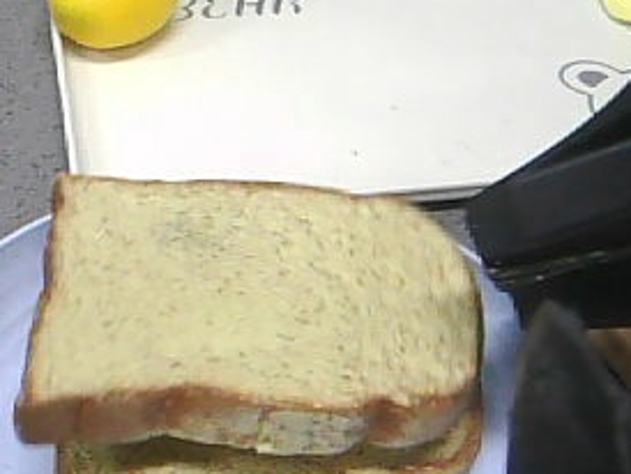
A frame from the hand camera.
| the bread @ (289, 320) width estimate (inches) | 5 |
